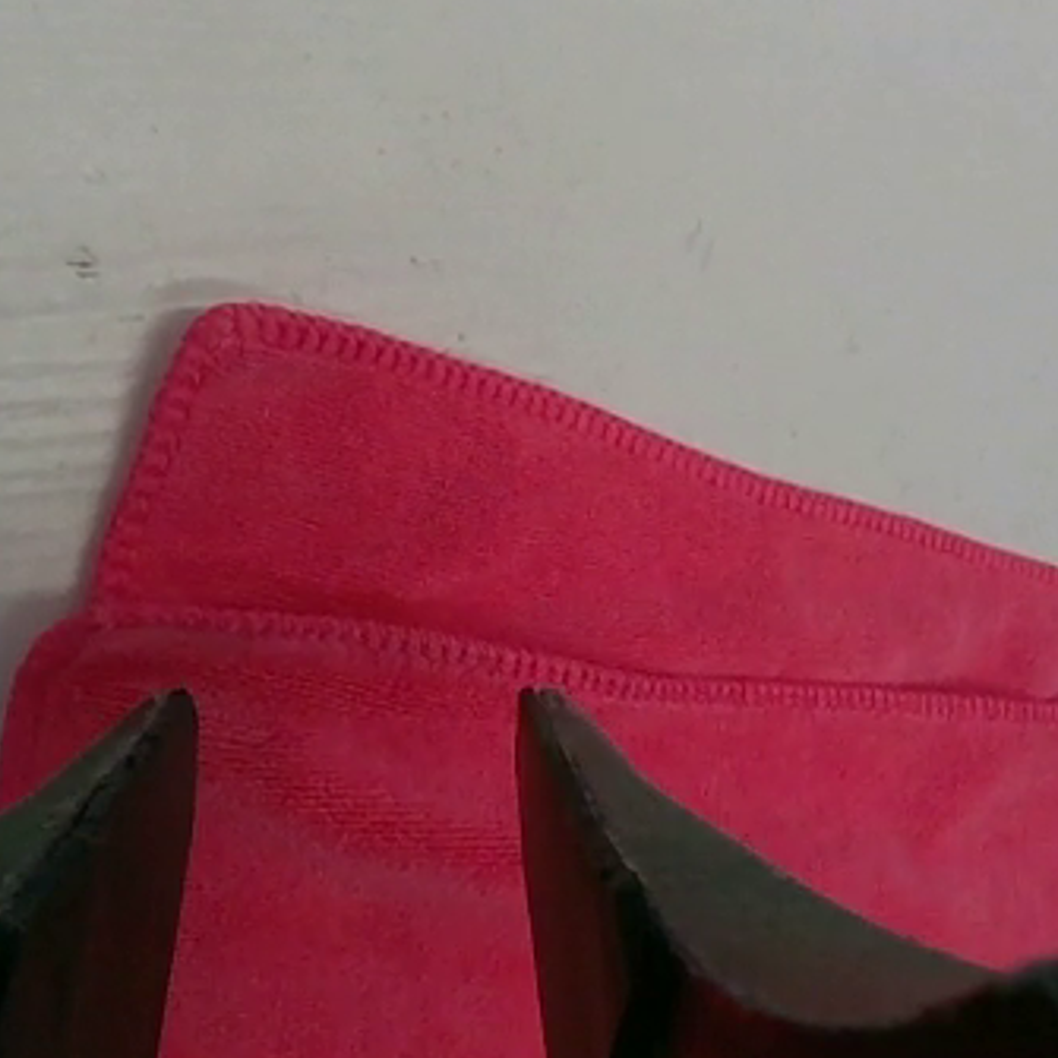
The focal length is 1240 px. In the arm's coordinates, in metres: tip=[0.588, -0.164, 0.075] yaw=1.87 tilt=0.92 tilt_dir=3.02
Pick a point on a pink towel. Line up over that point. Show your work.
Pink towel: pixel (1021, 759)
Going straight down, the gripper lands at: (211, 650)
Offset right in the image ≈ 0.212 m
Offset up in the image ≈ -0.042 m
Image right, in the arm's axes = (cos(yaw), sin(yaw)) = (cos(1.87), sin(1.87)) = (-0.295, 0.956)
Image up, in the arm's axes = (-sin(yaw), cos(yaw)) = (-0.956, -0.295)
Move = offset right × image right + offset up × image up = 0.212 × (-0.295, 0.956) + (-0.042) × (-0.956, -0.295) = (-0.022, 0.215) m
Goal = tip + move = (0.588, -0.164) + (-0.022, 0.215) = (0.566, 0.051) m
Length of the move = √((-0.022)² + 0.215²) = 0.216 m
Already lined up (within 0.02 m)? 0.216 ≥ 0.02, so no
